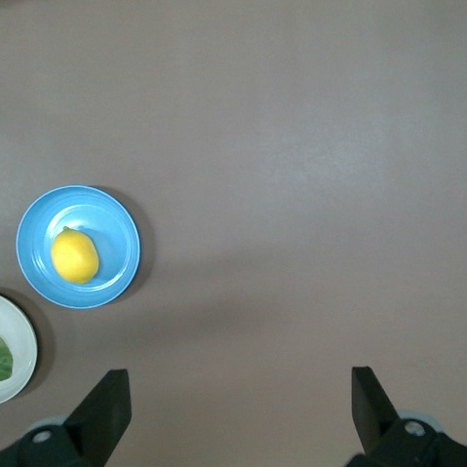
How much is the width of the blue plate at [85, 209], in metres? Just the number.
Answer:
0.197
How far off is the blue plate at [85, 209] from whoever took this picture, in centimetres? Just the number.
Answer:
60.8
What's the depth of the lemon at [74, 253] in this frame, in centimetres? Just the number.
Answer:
56.2
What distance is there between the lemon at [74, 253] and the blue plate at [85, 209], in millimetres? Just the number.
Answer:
84
